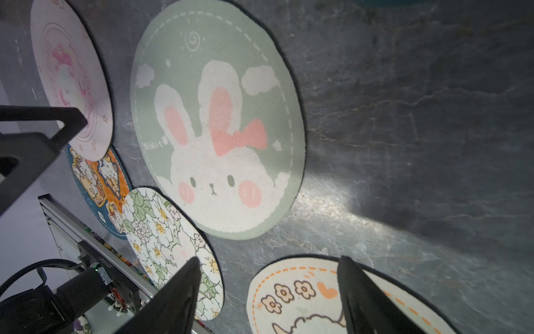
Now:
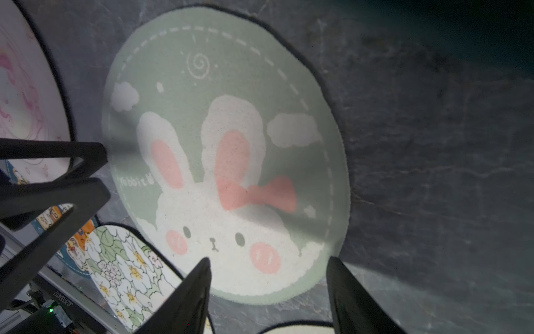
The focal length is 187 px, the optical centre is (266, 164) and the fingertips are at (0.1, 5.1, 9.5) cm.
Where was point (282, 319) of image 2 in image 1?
[275, 257]
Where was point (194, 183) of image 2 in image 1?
[195, 137]
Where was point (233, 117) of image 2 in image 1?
[218, 77]
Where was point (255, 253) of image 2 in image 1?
[242, 190]
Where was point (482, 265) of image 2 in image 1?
[422, 184]
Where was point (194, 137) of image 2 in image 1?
[193, 99]
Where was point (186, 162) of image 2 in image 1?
[189, 121]
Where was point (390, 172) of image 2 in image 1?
[344, 111]
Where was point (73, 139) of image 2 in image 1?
[114, 117]
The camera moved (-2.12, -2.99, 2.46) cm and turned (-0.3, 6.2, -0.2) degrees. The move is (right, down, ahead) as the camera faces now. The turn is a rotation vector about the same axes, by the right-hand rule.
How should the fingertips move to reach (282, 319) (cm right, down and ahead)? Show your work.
Match in image 1: (275, 257)
Lens distortion: small
Corrected for the turn = (275, 257) rotated by (0.3, -6.2, 0.2) degrees = (254, 256)
Shift in y = 256 - 319 = -63 px
Pixels from centre = 256 - 164 = 92 px
Depth = (focal length × move down - pixels from centre × move ahead) / shift = (187 × (-2.99) - 92 × 2.46) / (-63) = (-559.13 - 226.32) / (-63) = -785.45 / (-63) = 12.5 cm
Right of the camera ≈ 1.1 cm
Down from the camera ≈ 9.7 cm
From the fingertips = (right, down, depth) - fingertips = (1.1, 9.7, 12.5) - (0.1, 5.1, 9.5) = (1.0, 4.6, 3.0) cm
Would closing now pinch that exact spot? no
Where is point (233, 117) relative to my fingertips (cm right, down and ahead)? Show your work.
Match in image 1: (218, 77)
Lens distortion: small, but non-square pixels can throw off triangulation
Depth ≈ 9.7 cm
Right of the camera = (x - centre x) × depth / focal length = (233 - 266) × 9.7 / 187 = -1.7 cm
Down from the camera = (y - centre y) × depth / focal length = (117 - 164) × 9.7 / 187 = -2.4 cm
From the fingertips = (right, down, depth) - fingertips = (-1.7, -2.4, 9.7) - (0.1, 5.1, 9.5) = (-1.8, -7.5, 0.2) cm
Would closing now pinch that exact spot? no
